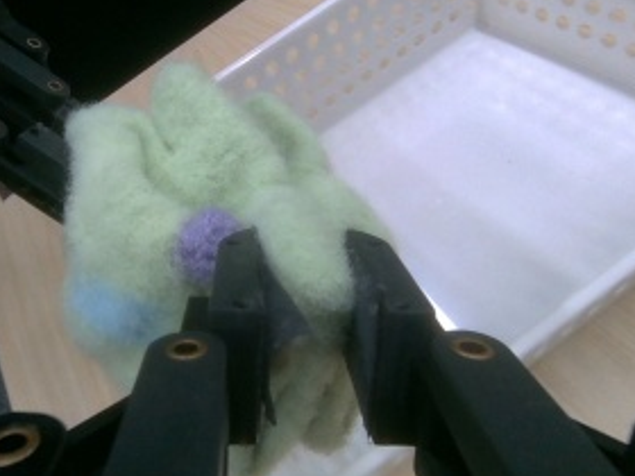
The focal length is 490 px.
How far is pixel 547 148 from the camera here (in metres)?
0.298

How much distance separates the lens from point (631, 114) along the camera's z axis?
0.974 feet

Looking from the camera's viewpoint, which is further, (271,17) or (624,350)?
(271,17)

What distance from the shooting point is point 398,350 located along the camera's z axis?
0.245ft

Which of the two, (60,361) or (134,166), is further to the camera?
(60,361)

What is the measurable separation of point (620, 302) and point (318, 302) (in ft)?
0.701

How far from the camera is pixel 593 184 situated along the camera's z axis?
0.280 metres

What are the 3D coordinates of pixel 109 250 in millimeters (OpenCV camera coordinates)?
(-41, 2, 92)

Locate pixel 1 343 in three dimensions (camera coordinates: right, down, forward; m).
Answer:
(-0.215, 0.072, 0.310)

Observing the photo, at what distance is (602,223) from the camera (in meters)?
0.268

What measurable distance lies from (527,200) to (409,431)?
9.20 inches

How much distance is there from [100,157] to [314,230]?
52 millimetres

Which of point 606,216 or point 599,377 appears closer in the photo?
point 599,377

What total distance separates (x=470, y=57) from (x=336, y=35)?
10.2 cm

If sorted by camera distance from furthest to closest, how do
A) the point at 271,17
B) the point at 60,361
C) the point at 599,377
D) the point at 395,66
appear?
the point at 271,17 → the point at 395,66 → the point at 60,361 → the point at 599,377

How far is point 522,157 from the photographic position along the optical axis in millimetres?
298

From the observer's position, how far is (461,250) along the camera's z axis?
0.276 m

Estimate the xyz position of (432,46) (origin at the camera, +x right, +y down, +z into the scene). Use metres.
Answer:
(0.077, -0.132, 0.351)

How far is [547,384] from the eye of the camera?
0.233 metres

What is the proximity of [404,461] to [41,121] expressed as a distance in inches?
8.09

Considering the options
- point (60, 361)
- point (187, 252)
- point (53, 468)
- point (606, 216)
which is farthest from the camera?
point (60, 361)

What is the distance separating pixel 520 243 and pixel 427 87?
13.1 cm

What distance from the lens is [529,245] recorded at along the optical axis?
0.884 feet
